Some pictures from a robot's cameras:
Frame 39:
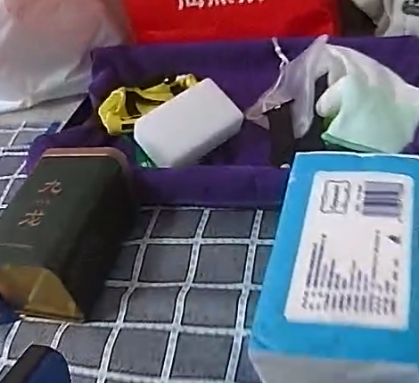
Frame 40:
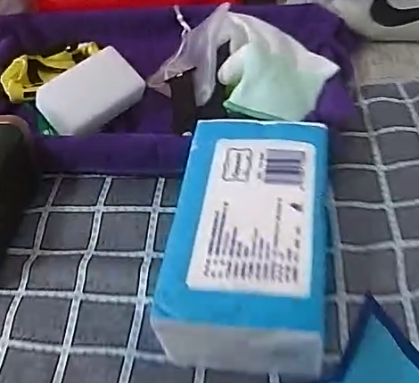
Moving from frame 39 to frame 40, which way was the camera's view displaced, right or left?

right

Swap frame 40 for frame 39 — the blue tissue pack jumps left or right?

right

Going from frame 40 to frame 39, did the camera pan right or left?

left

